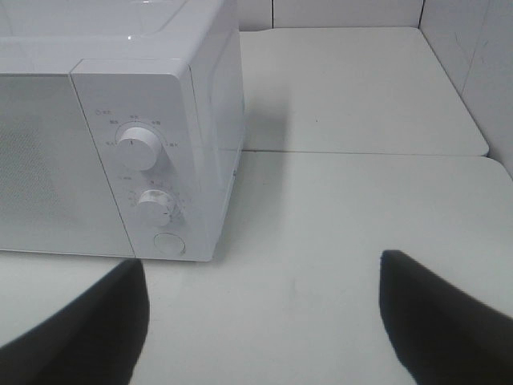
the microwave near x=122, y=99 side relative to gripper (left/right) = left
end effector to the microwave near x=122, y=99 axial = 18.5 cm
